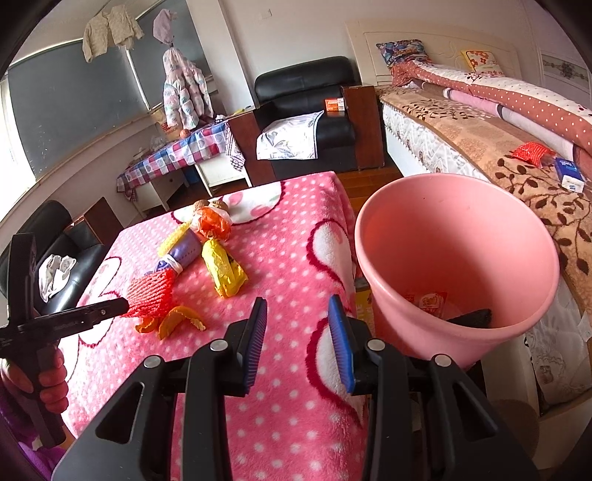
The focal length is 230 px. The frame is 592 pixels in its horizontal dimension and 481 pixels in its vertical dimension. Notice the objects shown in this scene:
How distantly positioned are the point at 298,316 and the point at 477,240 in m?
0.271

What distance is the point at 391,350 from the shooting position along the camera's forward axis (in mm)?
74

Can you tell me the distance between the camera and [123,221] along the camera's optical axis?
1.658 m

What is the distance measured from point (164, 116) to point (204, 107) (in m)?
0.346

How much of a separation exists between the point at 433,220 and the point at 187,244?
1.117ft

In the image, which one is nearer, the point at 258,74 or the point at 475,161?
the point at 475,161

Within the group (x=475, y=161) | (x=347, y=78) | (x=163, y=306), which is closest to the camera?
(x=163, y=306)

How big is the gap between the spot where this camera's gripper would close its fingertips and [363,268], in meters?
0.070

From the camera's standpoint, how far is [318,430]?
4.38 inches

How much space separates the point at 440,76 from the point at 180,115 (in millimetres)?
1766

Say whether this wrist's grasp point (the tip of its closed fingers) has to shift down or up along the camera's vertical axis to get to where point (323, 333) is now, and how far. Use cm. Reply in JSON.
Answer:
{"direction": "down", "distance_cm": 3.3}

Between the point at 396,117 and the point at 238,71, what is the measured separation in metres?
1.437

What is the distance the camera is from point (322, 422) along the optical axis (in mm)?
115

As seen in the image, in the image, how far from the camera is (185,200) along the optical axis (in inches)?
73.04

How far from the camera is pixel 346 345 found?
0.264 ft

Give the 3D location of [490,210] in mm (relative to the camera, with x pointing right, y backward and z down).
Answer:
(252, -215, -44)

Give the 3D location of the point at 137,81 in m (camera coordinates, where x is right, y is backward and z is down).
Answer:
(-1.783, -1.570, -1.809)

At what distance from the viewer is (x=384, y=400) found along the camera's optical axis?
0.166ft

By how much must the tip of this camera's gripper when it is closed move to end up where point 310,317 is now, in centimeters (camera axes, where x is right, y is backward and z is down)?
(1.0, -5.4, 2.5)

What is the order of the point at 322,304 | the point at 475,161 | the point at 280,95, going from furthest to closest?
the point at 280,95, the point at 475,161, the point at 322,304

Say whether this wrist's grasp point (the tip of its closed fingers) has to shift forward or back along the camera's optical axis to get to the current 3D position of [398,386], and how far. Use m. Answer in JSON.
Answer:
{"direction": "back", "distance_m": 0.074}

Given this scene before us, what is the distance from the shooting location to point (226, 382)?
6.0 cm

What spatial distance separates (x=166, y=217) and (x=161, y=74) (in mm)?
2384

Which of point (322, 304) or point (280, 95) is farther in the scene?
point (280, 95)

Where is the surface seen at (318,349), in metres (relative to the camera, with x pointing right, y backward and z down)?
(0.016, -0.158, 0.079)

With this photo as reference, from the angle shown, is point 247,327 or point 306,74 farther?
point 306,74

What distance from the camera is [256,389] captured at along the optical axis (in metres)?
0.150
